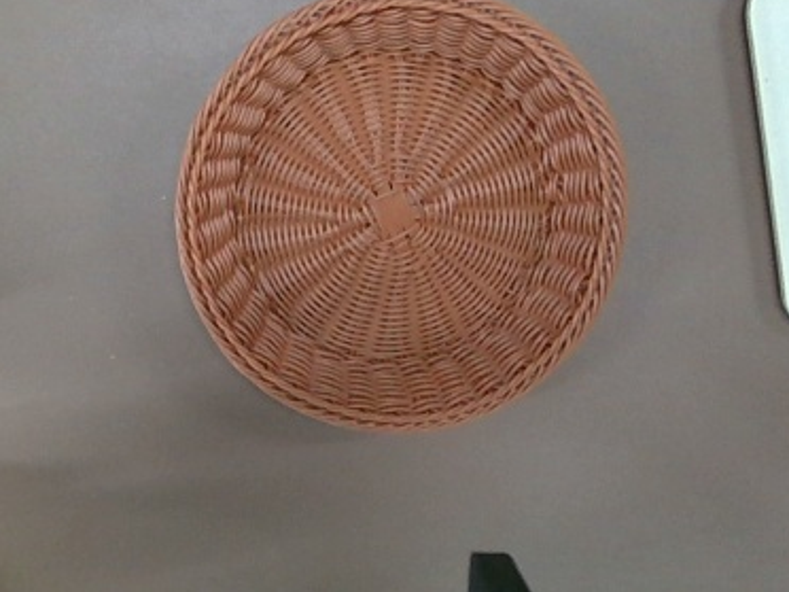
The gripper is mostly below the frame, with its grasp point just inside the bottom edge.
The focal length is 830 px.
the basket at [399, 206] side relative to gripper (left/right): right
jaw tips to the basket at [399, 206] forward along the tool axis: 0.424 m
